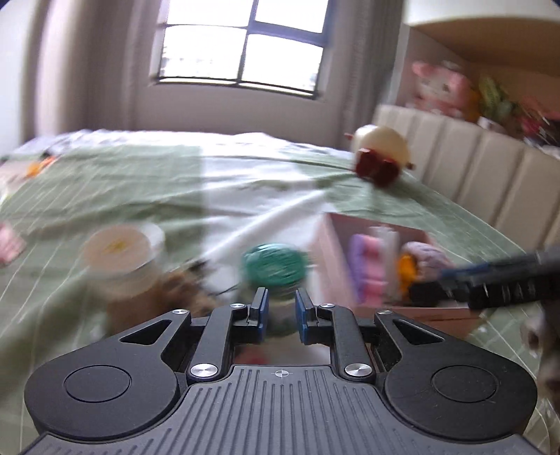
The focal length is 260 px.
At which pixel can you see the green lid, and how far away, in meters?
(273, 266), 0.247 meters

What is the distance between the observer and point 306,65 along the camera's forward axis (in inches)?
73.95

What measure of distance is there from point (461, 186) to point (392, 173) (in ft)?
0.873

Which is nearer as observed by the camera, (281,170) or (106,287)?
(106,287)

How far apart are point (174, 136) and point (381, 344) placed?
1.176 m

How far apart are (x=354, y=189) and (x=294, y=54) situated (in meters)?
1.726

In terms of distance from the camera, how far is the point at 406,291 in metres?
0.320

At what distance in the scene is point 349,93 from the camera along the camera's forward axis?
1.942m

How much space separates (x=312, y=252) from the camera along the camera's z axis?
0.405 meters

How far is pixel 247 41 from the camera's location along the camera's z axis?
5.566ft

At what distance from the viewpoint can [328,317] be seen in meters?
0.101

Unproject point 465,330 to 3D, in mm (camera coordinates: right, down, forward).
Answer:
(240, 130, 261)

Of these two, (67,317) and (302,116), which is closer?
(67,317)

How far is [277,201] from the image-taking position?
560 mm

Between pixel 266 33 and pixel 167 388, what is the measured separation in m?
2.329

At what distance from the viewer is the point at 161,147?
84.4 cm

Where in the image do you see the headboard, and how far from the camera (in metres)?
(473, 168), 0.698 metres

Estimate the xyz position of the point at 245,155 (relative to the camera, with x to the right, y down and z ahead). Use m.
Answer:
(-0.120, -0.255, 0.857)

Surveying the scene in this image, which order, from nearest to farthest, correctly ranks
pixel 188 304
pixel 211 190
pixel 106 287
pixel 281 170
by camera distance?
pixel 106 287 → pixel 188 304 → pixel 211 190 → pixel 281 170
